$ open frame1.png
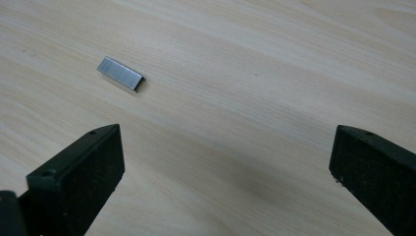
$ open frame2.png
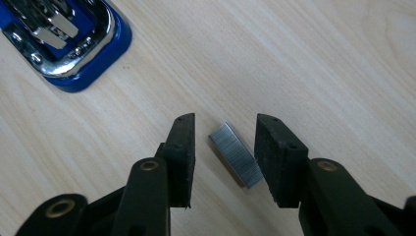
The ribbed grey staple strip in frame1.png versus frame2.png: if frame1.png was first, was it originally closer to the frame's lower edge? no
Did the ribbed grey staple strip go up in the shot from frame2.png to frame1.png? yes
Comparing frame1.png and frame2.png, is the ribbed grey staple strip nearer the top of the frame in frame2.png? no
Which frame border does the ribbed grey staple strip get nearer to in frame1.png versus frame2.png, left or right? left
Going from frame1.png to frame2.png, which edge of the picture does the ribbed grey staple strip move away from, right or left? left
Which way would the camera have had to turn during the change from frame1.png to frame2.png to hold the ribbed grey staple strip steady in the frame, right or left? right
